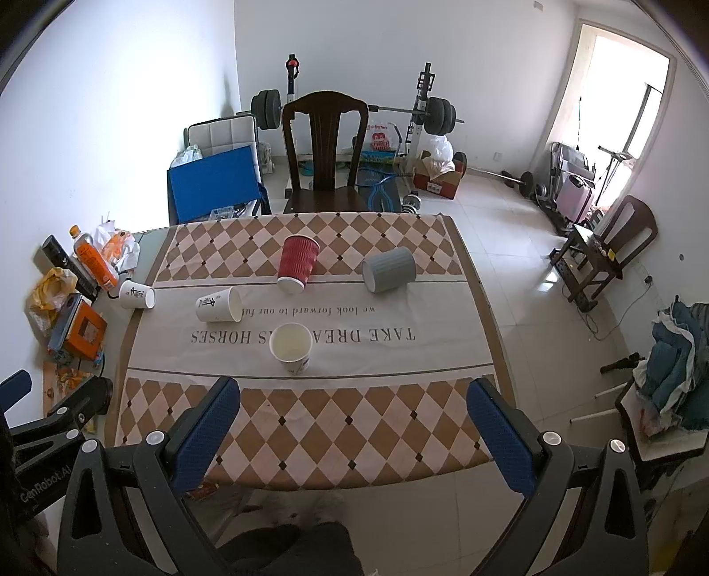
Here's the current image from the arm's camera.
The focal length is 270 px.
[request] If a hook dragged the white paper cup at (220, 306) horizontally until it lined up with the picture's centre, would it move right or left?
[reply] right
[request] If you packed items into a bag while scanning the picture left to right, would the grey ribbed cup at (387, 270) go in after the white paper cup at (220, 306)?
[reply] yes
